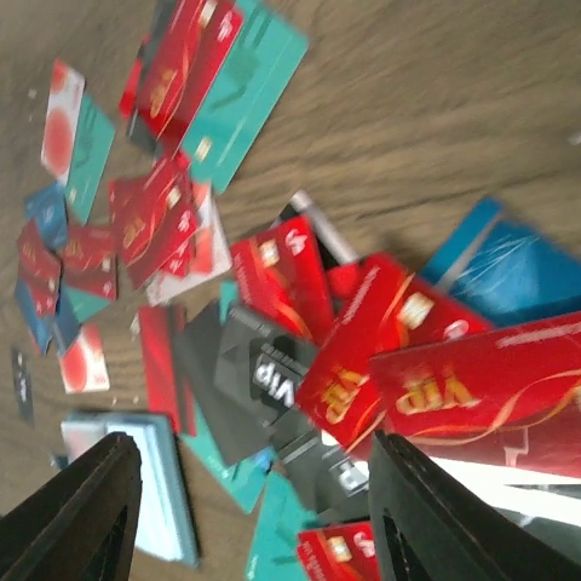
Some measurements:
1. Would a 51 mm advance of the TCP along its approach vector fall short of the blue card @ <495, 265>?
yes
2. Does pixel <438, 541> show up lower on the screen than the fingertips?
yes
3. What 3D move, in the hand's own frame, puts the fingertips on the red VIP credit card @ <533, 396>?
right 93 mm, down 27 mm, forward 56 mm
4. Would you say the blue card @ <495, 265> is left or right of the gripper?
right
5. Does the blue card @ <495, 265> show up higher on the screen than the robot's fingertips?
yes
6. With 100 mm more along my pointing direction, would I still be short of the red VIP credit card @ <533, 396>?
no
